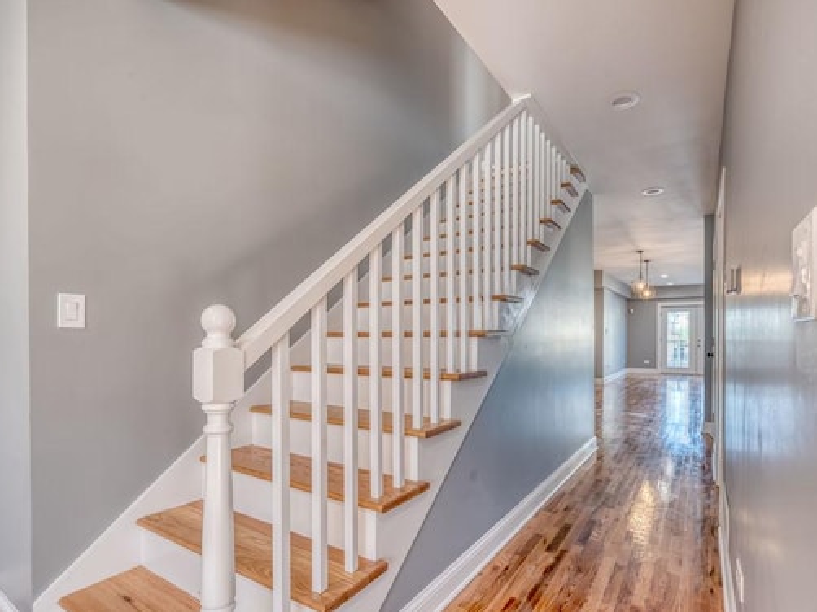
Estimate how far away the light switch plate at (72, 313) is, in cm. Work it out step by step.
Edge pixels: (71, 293), (71, 328)
True size: about 12.5 cm
Apparent size = 328 - 293 = 35 px
Focal length: about 450 px
Depth = focal length * true size / apparent size = 450 * 12.5 / 35 = 160.7 cm
